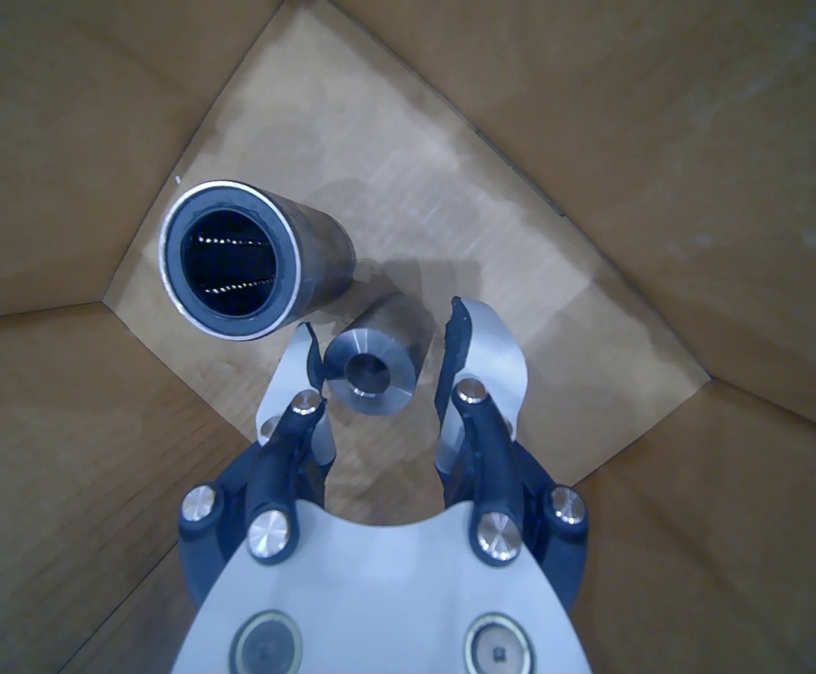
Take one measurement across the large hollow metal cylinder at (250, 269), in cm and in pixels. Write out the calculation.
Physical size ≈ 4.8 cm
Edge pixels: (226, 338), (277, 195)
Apparent size = sqrt((277 - 226)^2 + (338 - 195)^2) = 152 px
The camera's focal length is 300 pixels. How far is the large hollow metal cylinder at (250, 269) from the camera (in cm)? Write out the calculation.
Distance = focal length * physical size / apparent size = 300 * 4.8 / 152 = 9.5 cm
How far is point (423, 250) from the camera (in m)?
0.15
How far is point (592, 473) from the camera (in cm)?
16.3
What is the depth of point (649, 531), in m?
0.12
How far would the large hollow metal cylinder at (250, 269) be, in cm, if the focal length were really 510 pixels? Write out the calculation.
Distance = focal length * physical size / apparent size = 510 * 4.8 / 152 = 16.1 cm
